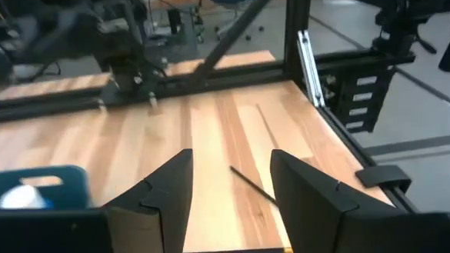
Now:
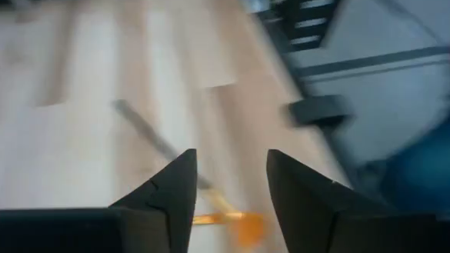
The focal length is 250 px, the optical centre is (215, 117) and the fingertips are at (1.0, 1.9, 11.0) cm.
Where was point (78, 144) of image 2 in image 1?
[208, 196]
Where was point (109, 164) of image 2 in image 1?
[233, 209]
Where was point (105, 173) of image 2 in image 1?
[231, 215]
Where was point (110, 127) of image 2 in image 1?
[228, 184]
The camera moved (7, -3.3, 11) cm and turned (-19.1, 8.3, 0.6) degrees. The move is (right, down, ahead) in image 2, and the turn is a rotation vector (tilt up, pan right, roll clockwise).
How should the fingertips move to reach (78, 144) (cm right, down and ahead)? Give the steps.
Same point in image 1: (208, 196)
Lens distortion: small
Corrected for the turn = (208, 196) rotated by (19.1, -8.3, -0.6) degrees = (173, 111)
Parallax in x = 173 - 78 = 95 px
Pixels from centre = 173 - 215 = -42 px
Depth = (focal length * move right - pixels from centre * move ahead) / parallax = (250 * 7 - (-42) * 11) / 95 = (1750 - (-462)) / 95 = 2212 / 95 = 23.3 cm
Right of the camera = (x - centre x) * depth / focal length = (78 - 215) * 23.3 / 250 = -12.8 cm
Down from the camera = (y - centre y) * depth / focal length = (144 - 117) * 23.3 / 250 = 2.5 cm
From the fingertips = (right, down, depth) - fingertips = (-12.8, 2.5, 23.3) - (1.0, 1.9, 11.0) = (-13.8, 0.6, 12.3) cm
Between the fingers? no
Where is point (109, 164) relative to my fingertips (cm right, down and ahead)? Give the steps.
Same point in image 1: (233, 209)
Lens distortion: small
Corrected for the turn = (233, 209) rotated by (19.1, -8.3, -0.6) degrees = (197, 122)
Parallax in x = 197 - 109 = 88 px
Pixels from centre = 197 - 215 = -18 px
Depth = (focal length * move right - pixels from centre * move ahead) / parallax = (250 * 7 - (-18) * 11) / 88 = (1750 - (-198)) / 88 = 1948 / 88 = 22.1 cm
Right of the camera = (x - centre x) * depth / focal length = (109 - 215) * 22.1 / 250 = -9.4 cm
Down from the camera = (y - centre y) * depth / focal length = (164 - 117) * 22.1 / 250 = 4.2 cm
From the fingertips = (right, down, depth) - fingertips = (-9.4, 4.2, 22.1) - (1.0, 1.9, 11.0) = (-10.4, 2.3, 11.1) cm
Between the fingers? no
